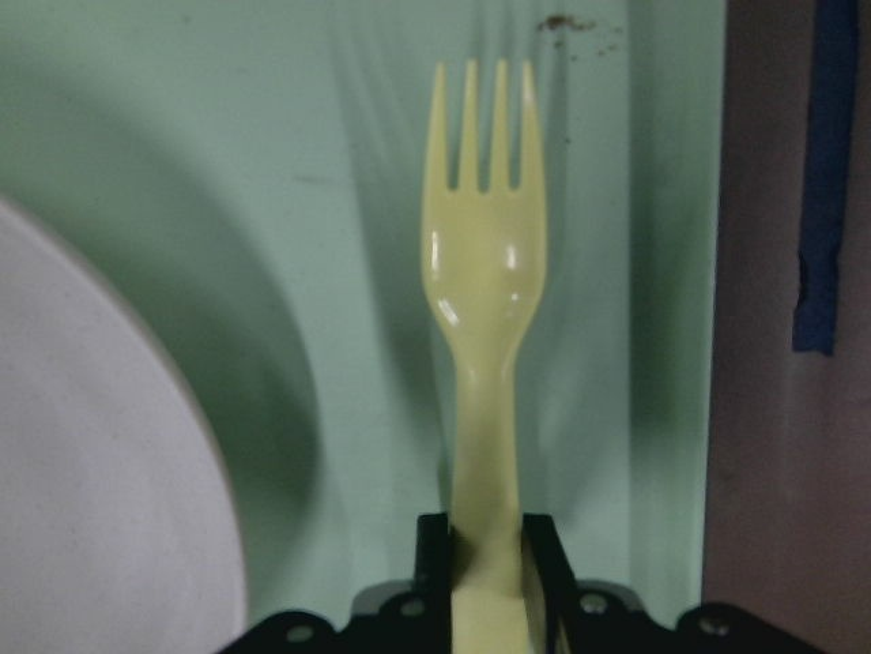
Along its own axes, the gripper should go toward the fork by 0 inches to the left and 3 inches up.
